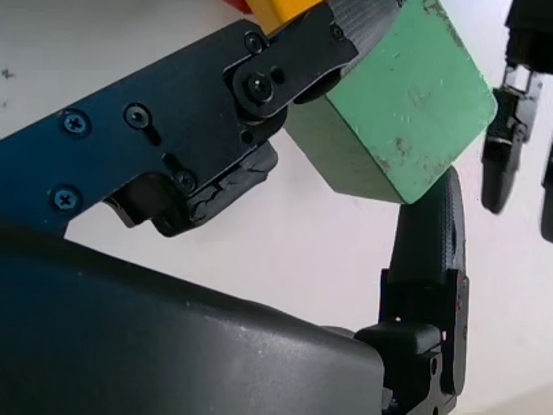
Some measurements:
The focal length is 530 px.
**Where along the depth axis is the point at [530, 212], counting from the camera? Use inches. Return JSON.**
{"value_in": 20.7}

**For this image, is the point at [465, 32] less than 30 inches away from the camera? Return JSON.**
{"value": true}

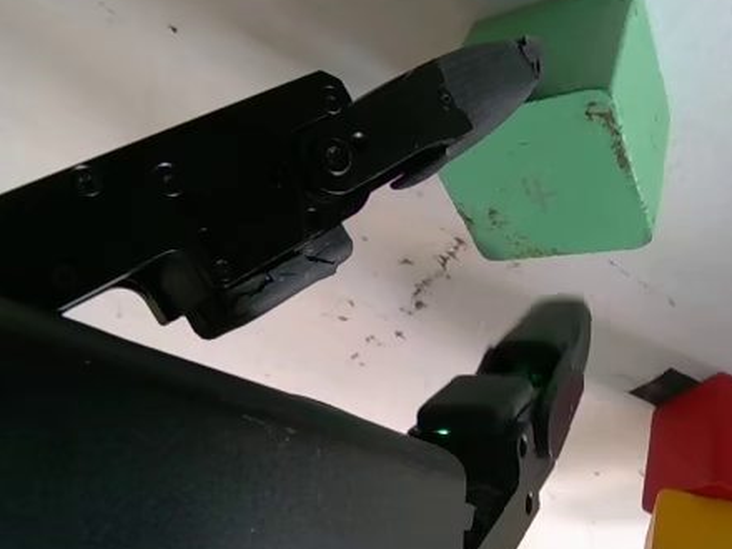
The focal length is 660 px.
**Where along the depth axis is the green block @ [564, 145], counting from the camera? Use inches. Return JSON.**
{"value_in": 5.5}

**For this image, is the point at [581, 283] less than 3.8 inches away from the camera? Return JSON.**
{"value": false}

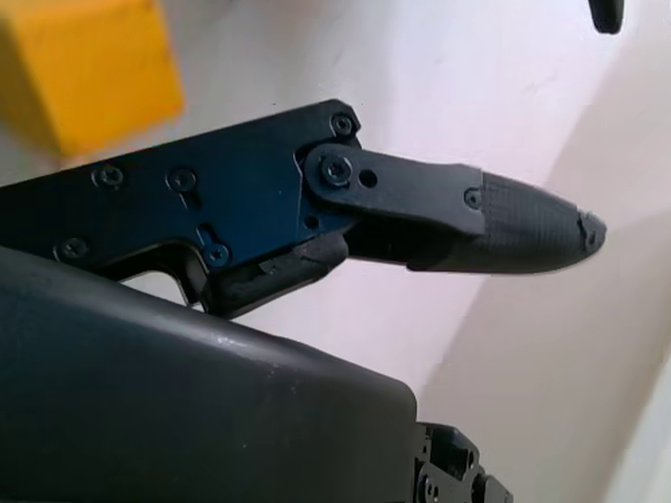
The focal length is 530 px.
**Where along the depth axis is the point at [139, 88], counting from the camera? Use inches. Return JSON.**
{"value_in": 7.5}

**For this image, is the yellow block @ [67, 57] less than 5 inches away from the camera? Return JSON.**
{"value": false}

